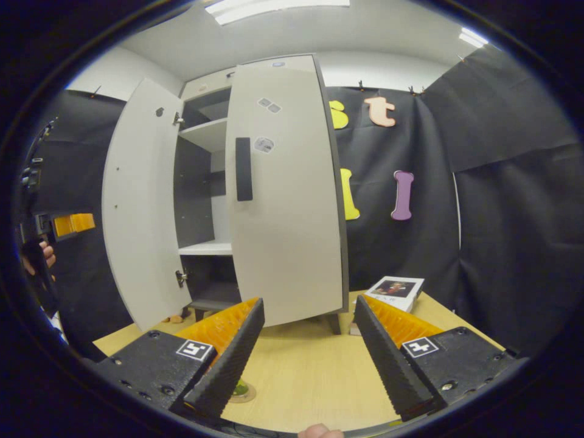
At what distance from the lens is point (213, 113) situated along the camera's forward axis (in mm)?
664

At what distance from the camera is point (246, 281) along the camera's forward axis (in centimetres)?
42.8

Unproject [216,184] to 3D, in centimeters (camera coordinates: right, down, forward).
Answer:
(-32.6, -16.7, 78.0)

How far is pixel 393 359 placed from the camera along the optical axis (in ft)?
0.196

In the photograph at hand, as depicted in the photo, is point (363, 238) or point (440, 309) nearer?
point (440, 309)

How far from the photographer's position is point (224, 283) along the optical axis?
743 mm

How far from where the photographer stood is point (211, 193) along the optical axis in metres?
0.782

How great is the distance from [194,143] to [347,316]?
0.932 meters

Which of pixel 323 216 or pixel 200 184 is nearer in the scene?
pixel 323 216

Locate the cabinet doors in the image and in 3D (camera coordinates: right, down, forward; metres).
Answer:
(285,201), at (-0.016, -0.045, 0.441)

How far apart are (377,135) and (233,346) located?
3.701 ft

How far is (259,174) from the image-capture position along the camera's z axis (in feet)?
1.415

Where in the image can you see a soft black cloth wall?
[509,201]

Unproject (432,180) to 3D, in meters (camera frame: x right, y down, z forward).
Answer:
(0.765, -0.244, 0.845)

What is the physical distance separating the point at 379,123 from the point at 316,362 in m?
1.255

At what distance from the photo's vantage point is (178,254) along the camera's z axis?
0.537 metres

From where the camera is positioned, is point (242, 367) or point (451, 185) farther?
point (451, 185)

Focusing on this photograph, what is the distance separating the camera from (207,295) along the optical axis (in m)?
0.614

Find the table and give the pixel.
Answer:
(302,376)

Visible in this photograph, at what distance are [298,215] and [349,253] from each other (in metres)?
0.602
